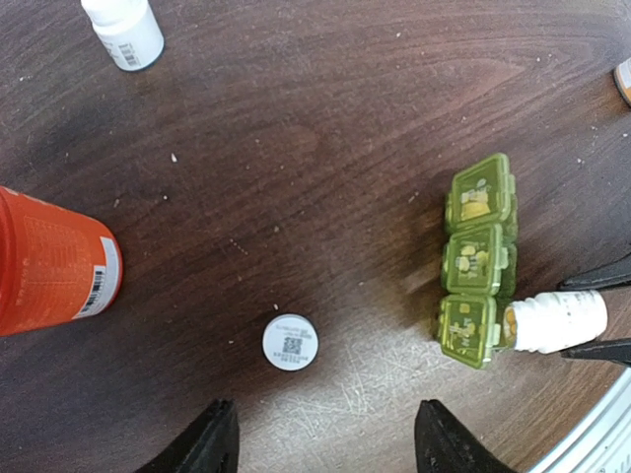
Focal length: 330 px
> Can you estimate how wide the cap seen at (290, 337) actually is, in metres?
Around 0.026 metres
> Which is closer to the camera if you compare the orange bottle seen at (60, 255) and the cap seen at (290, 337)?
The orange bottle
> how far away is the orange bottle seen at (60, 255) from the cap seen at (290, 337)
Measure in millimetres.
Around 104 millimetres
